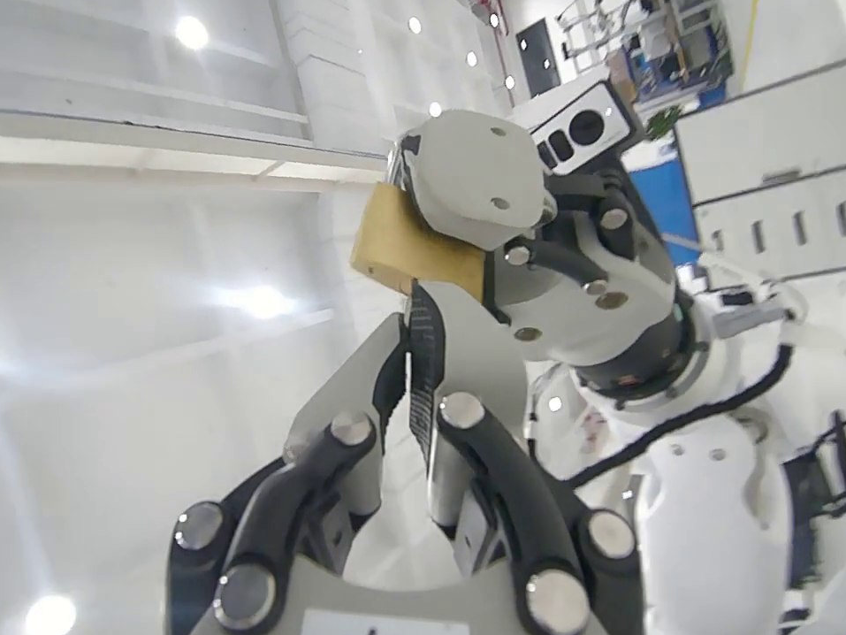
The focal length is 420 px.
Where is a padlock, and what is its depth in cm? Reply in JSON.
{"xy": [407, 254], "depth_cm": 13.1}
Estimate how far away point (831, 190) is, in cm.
138.9
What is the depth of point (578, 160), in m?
0.22
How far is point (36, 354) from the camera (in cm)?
289.0
